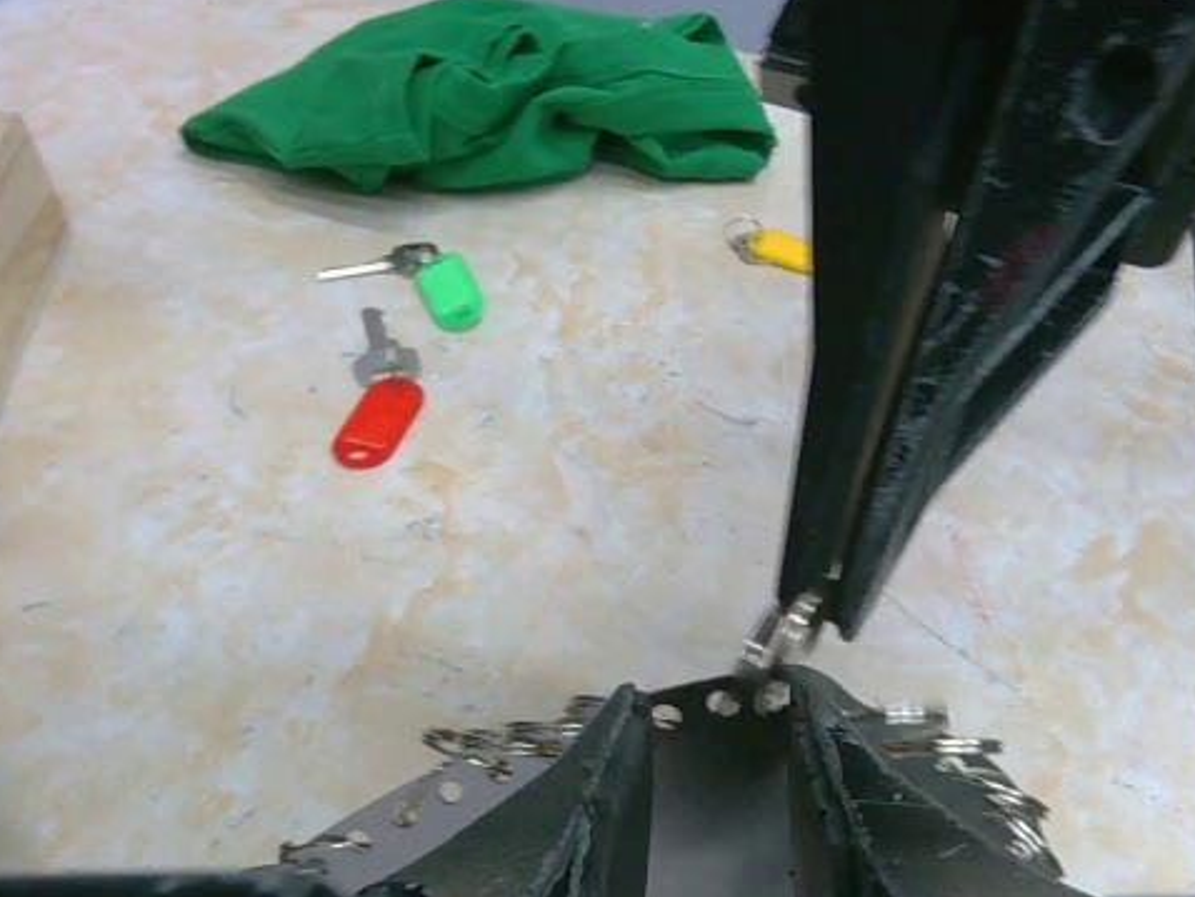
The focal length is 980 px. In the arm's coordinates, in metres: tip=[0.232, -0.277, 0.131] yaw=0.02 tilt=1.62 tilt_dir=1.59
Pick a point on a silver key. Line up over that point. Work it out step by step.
Silver key: at (406, 258)
Going straight down, the gripper lands at: (721, 732)
Offset right in the picture ≈ -0.139 m
Offset up in the picture ≈ 0.310 m
Picture right, in the arm's axes = (cos(yaw), sin(yaw)) = (cos(0.02), sin(0.02)) = (1.000, 0.020)
Picture up, in the arm's axes = (-sin(yaw), cos(yaw)) = (-0.020, 1.000)
Move = offset right × picture right + offset up × picture up = -0.139 × (1.000, 0.020) + 0.310 × (-0.020, 1.000) = (-0.145, 0.307) m
Target = tip + move = (0.232, -0.277) + (-0.145, 0.307) = (0.087, 0.030) m
Distance to move = √((-0.145)² + 0.307²) = 0.340 m
Lined up before moving (within 0.02 m)? 0.340 ≥ 0.02, so no
